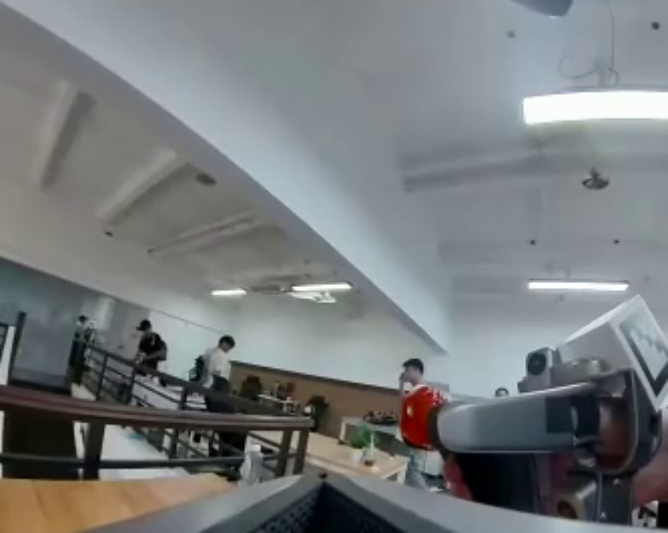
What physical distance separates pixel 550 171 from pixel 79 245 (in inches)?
263.15

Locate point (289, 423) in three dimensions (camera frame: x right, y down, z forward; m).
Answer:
(-0.249, 0.876, 1.537)

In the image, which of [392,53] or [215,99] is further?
[392,53]

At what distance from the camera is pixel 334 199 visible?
1902 millimetres

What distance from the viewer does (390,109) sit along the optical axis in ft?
7.746

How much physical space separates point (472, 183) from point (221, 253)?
4.331m

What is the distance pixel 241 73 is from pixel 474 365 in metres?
4.234

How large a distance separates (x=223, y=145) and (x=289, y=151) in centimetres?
44.3

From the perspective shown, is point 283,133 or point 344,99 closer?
point 283,133

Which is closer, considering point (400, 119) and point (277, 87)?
point (277, 87)

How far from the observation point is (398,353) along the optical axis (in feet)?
15.531

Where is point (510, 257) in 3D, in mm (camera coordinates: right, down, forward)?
(2207, -175, 3575)

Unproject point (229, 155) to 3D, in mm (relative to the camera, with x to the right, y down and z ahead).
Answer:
(-432, -480, 1251)

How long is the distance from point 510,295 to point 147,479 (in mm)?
4692

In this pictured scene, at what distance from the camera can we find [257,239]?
15.486 feet

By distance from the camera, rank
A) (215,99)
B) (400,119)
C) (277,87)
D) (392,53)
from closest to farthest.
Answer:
(215,99)
(277,87)
(392,53)
(400,119)

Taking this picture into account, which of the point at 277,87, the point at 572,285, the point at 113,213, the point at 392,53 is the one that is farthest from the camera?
the point at 113,213

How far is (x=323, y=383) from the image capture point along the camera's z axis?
5138mm

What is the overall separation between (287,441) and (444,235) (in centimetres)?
289.9

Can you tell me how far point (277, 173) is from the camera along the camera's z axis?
1499 millimetres

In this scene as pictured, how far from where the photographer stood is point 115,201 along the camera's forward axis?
14.142 feet

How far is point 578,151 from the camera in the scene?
212.1cm

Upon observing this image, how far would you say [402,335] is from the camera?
15.873ft
